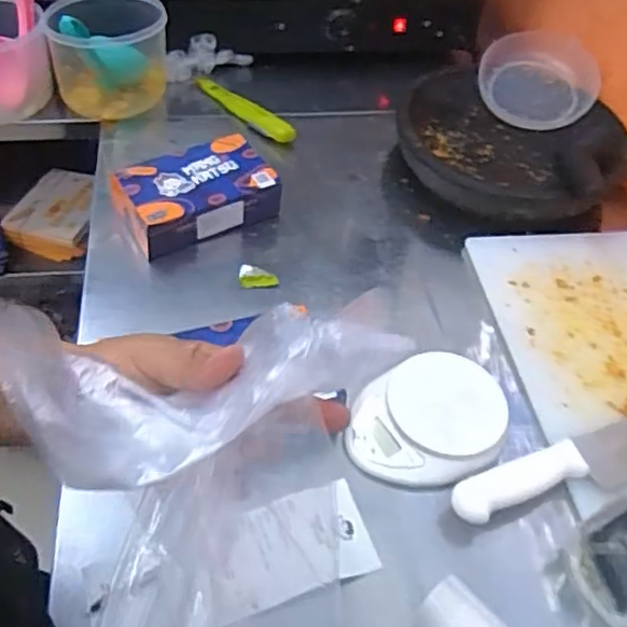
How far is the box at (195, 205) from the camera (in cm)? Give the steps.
Edge pixels: (124, 219), (272, 167)
Real size ~ 19.1 cm
Size in the image = sqrt((272 - 124)**2 + (219 - 167)**2) = 157 px
Focal length ~ 700 px
Depth = focal length * real size / size in the image = 700 * 19.1 / 157 = 85.2 cm
